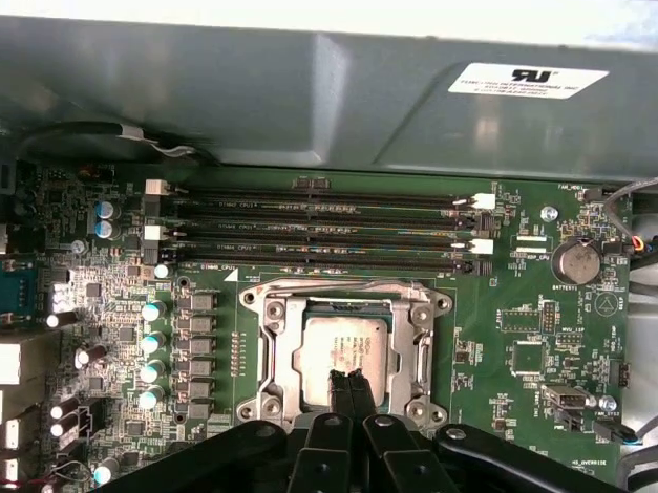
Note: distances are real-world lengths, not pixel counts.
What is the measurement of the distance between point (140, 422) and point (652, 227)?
0.290 meters

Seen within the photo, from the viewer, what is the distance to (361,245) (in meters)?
0.204

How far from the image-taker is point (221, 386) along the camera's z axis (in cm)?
20.3

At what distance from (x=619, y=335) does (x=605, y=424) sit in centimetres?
4.6

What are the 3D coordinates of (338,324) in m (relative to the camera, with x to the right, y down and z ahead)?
(0.005, 0.037, 0.198)

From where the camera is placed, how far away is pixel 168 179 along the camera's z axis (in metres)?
0.203

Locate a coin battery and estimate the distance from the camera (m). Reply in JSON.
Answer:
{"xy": [573, 261], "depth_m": 0.204}

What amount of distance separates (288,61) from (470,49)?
4.1 centimetres

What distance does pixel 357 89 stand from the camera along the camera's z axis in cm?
10.5

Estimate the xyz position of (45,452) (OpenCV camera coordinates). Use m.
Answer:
(-0.139, 0.101, 0.199)

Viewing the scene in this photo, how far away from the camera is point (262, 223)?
20.3cm

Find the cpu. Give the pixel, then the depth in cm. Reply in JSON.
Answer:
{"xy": [344, 345], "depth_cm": 19.8}

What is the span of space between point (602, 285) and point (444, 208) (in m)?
0.093

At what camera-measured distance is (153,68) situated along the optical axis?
4.22 inches

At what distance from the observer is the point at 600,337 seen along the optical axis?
0.211 m

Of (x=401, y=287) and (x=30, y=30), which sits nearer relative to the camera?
(x=30, y=30)

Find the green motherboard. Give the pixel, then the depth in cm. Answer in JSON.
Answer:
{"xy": [540, 307], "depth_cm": 21.0}

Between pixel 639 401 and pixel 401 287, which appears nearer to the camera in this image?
pixel 401 287

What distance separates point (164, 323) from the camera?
202 millimetres

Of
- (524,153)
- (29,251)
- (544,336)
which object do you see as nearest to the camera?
(524,153)
